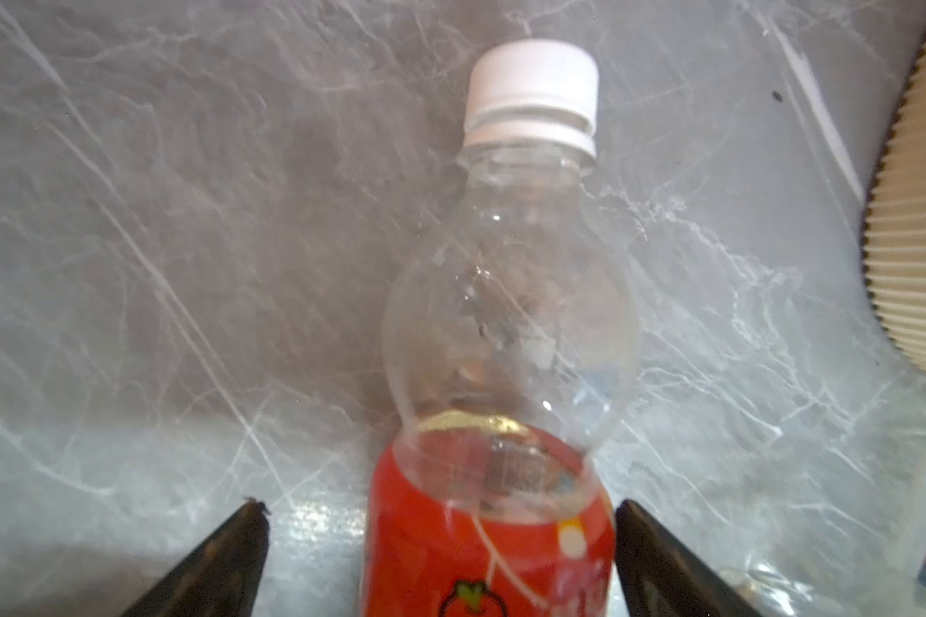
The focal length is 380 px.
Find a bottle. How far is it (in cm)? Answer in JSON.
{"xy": [513, 564], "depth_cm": 7.0}
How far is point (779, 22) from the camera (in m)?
0.125
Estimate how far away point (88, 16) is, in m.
0.108
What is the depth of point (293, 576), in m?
0.129
